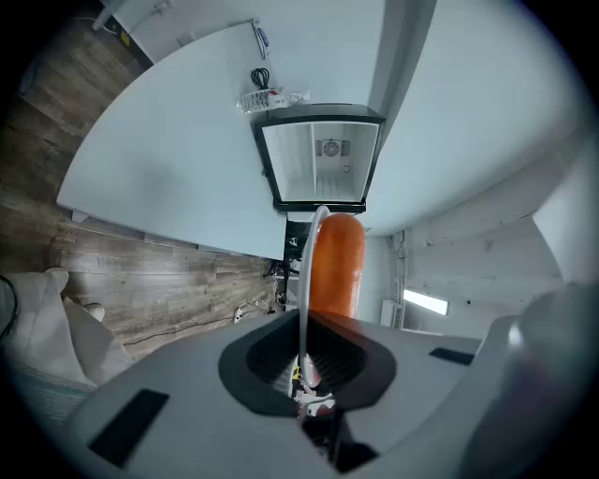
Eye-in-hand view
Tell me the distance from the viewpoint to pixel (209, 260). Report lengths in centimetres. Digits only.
119.2

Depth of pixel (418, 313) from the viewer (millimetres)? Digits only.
2231

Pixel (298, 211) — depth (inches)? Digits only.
29.7

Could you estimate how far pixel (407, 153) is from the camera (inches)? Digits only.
34.9

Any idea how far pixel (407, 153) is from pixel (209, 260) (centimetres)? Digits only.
198.3

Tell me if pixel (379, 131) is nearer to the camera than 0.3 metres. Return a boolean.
False

